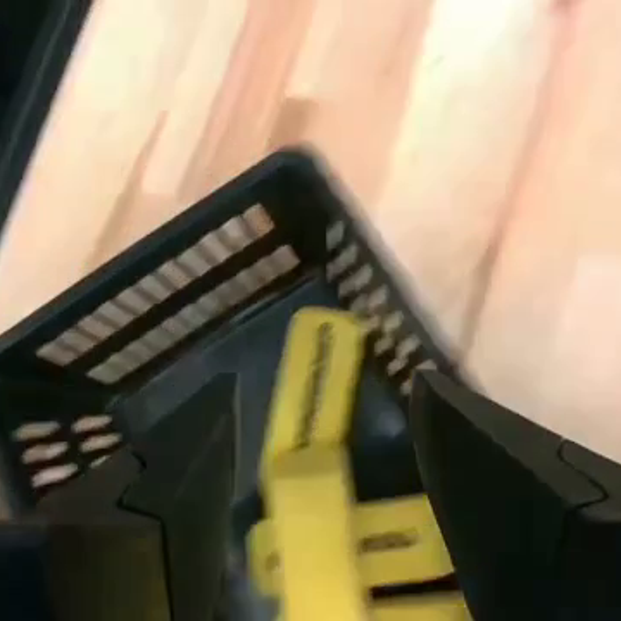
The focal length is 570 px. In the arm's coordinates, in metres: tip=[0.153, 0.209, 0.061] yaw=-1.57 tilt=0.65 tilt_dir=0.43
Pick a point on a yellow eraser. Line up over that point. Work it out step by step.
Yellow eraser: pixel (401, 552)
Where the gripper would land: (384, 412)
Error right in the image ≈ 0.005 m
Error up in the image ≈ -0.039 m
Image right, in the arm's axes = (cos(yaw), sin(yaw)) = (cos(-1.57), sin(-1.57)) = (0.001, -1.000)
Image up, in the arm's axes = (-sin(yaw), cos(yaw)) = (1.000, 0.001)
Move = error right · image right + error up · image up = 0.005 · (0.001, -1.000) + (-0.039) · (1.000, 0.001) = (-0.039, -0.005) m
New position = tip + move = (0.153, 0.209) + (-0.039, -0.005) = (0.114, 0.204) m
Length of the move = √((-0.039)² + (-0.005)²) = 0.039 m
Lined up to begin with (within 0.02 m)? 0.039 ≥ 0.02, so no
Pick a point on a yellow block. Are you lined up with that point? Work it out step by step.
Yellow block: pixel (325, 345)
Where the gripper would land: (384, 412)
Error right in the image ≈ -0.014 m
Error up in the image ≈ 0.019 m
Image right, in the arm's axes = (cos(yaw), sin(yaw)) = (cos(-1.57), sin(-1.57)) = (0.001, -1.000)
Image up, in the arm's axes = (-sin(yaw), cos(yaw)) = (1.000, 0.001)
Move = error right · image right + error up · image up = -0.014 · (0.001, -1.000) + 0.019 · (1.000, 0.001) = (0.019, 0.014) m
New position = tip + move = (0.153, 0.209) + (0.019, 0.014) = (0.172, 0.223) m
Length of the move = √(0.019² + 0.014²) = 0.024 m
Lined up (within 0.02 m)? 0.024 ≥ 0.02, so no
